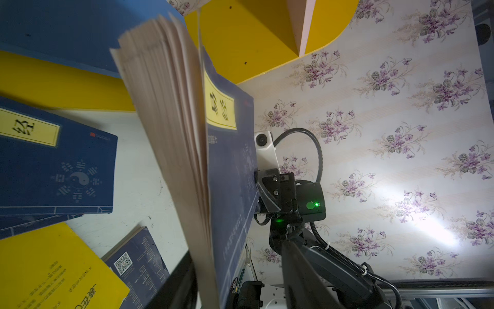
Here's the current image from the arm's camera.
Question: Is the strip of image to the left of the yellow book at 54,274 narrower than the strip to its right?
Answer: Yes.

Question: To set a cup down as far from the yellow book at 54,274 as possible, which side of the image should it go on, left or right?
Answer: Right.

Question: With y measured downward from the top of the image, whose center has the higher y number, the navy blue book at 57,156 or the yellow book at 54,274?
Answer: The yellow book.

Question: If the gripper was sweeping rightward in the camera view to line up with the navy blue book at 57,156 and stopped now, which describes its error, overshot or stopped short?
Answer: Overshot.

Question: Nudging the navy blue book at 57,156 sideways with fingers on its right side in the camera's view: away from the gripper or toward the gripper?
Answer: Away from the gripper.

